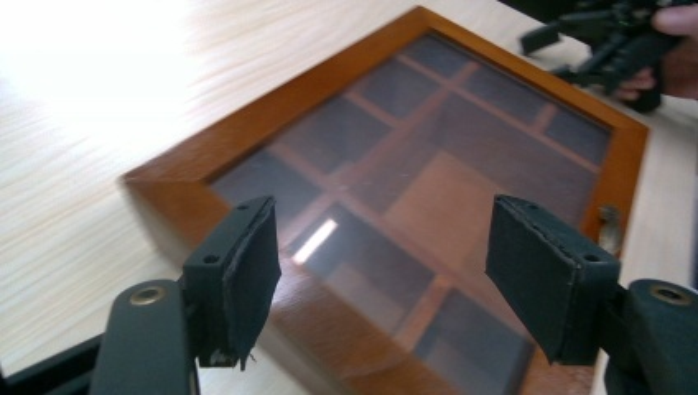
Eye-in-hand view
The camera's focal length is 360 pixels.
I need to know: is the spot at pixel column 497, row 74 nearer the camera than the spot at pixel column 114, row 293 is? no
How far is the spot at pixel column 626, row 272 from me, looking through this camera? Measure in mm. 248 mm
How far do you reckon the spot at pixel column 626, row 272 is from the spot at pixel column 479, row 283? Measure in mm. 163 mm
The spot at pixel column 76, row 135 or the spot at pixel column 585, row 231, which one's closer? the spot at pixel column 585, row 231
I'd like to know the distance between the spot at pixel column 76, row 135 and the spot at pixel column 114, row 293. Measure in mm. 117 mm
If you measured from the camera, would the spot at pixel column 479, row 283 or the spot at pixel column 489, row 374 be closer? the spot at pixel column 489, row 374
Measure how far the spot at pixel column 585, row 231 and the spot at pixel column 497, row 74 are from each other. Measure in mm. 133 mm
